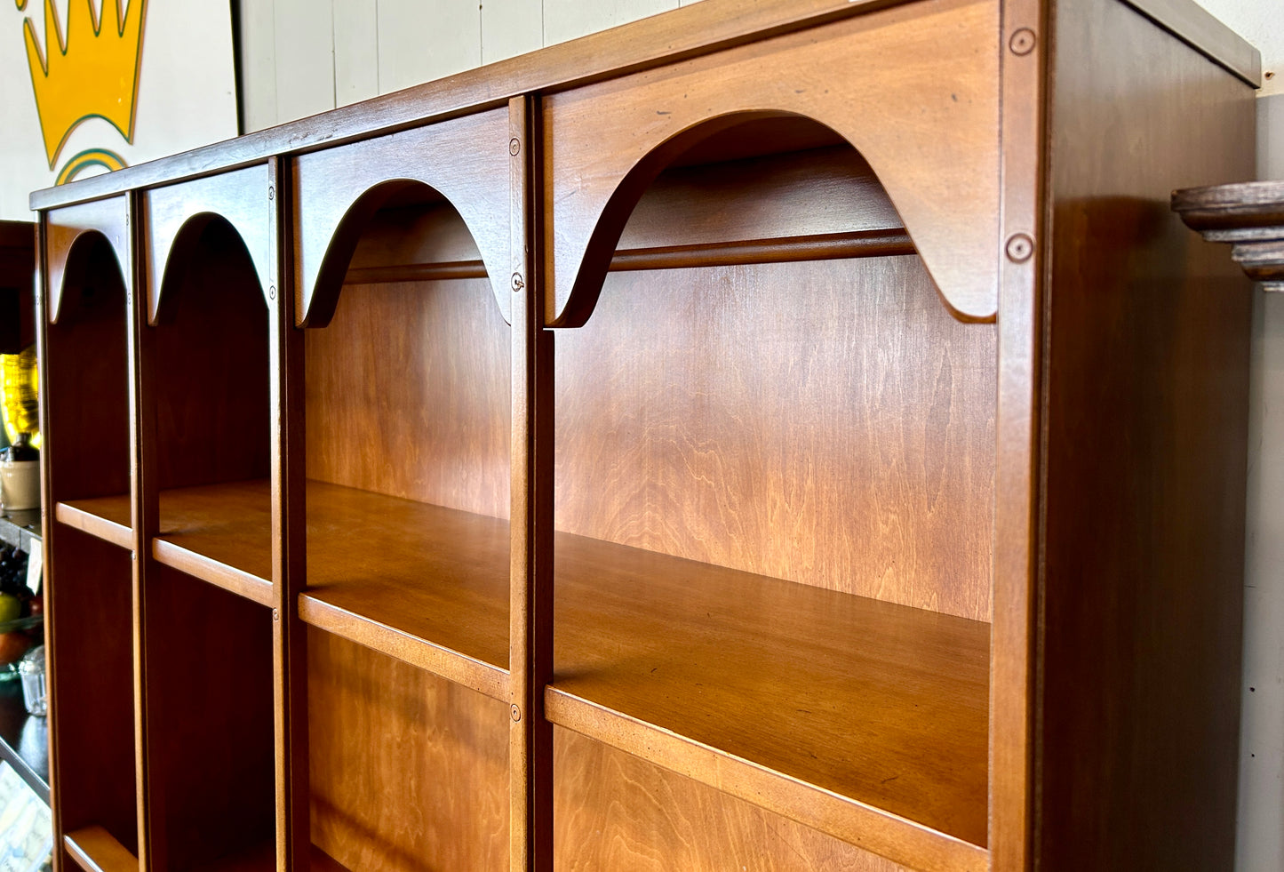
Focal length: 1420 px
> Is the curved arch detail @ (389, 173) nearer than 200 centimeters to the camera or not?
yes
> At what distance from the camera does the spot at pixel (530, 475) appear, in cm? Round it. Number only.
102
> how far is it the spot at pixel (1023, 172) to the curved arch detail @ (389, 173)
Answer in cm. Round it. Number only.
54
